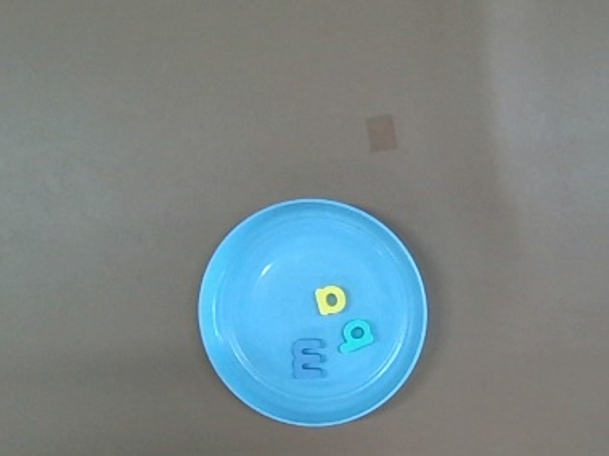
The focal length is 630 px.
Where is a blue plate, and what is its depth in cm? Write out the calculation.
Location: (312, 309)
Edge pixels: (232, 232), (393, 393)
Apparent size = √((393 - 232)² + (393 - 232)²) = 228 px
Real size ≈ 19.7 cm
Depth = focal length × real size / apparent size = 630 × 19.7 / 228 = 54.4 cm
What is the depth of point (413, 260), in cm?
55.5
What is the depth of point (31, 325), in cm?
57.0
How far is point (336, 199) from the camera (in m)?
0.549
